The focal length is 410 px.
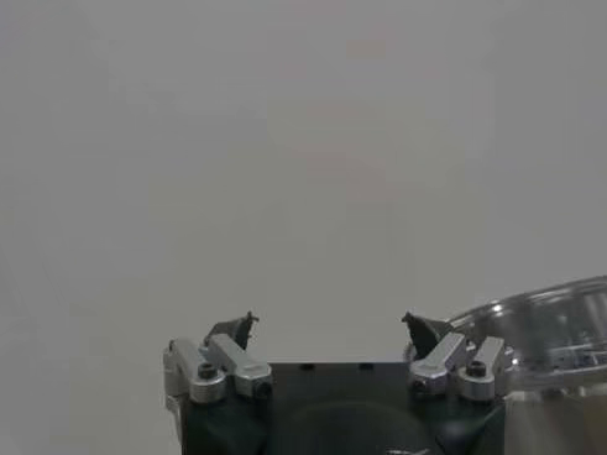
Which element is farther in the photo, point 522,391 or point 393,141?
point 393,141

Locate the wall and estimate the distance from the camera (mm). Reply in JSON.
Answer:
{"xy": [282, 148], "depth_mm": 601}

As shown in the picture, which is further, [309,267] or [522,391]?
[309,267]

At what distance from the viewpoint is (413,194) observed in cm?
63.9

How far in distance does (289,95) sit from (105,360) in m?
0.455

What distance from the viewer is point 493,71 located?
0.657m

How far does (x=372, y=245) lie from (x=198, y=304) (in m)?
0.275

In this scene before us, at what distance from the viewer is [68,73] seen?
0.541 metres

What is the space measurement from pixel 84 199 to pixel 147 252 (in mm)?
109

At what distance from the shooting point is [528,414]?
26.1 cm

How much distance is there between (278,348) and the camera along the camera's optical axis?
24.40 inches

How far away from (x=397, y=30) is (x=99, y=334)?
2.047ft

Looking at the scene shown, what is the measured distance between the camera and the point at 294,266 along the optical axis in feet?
2.003

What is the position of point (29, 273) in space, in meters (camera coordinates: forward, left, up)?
(0.543, 0.367, -0.062)

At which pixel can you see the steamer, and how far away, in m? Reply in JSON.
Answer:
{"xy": [603, 334], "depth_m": 0.440}

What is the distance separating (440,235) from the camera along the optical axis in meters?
0.651

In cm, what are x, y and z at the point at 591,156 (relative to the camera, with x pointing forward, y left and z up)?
(68.9, -49.7, 12.3)

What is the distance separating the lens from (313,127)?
2.004 feet
